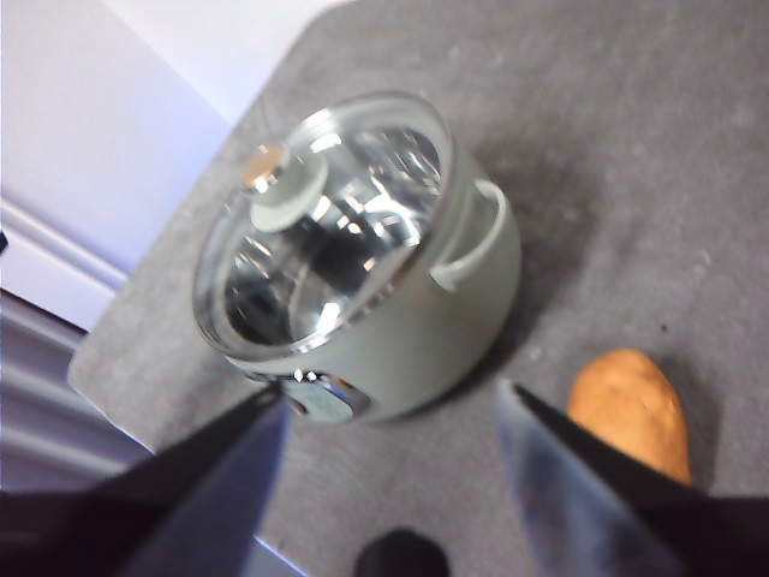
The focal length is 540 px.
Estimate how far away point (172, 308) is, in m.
0.732
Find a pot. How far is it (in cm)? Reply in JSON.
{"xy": [374, 290], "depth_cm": 32.8}
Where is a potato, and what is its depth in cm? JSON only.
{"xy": [631, 410], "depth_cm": 29.3}
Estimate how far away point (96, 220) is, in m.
1.234
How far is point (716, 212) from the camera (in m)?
0.381
